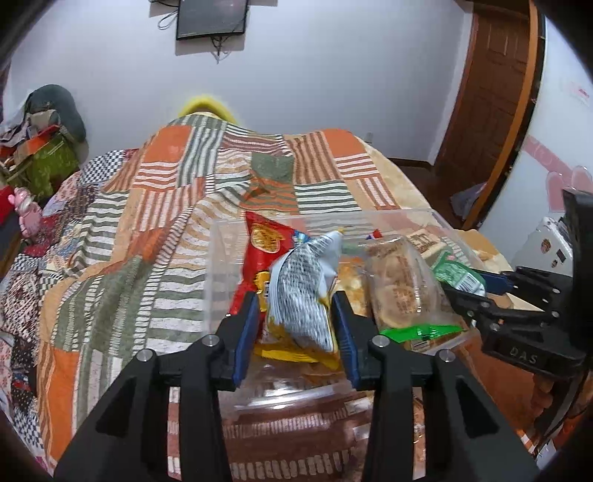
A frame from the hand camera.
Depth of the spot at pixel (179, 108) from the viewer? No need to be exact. 43in.
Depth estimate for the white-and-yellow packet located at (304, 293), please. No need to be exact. 4in.
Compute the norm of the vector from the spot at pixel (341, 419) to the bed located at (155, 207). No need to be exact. 19in.
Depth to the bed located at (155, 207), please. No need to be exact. 17in.
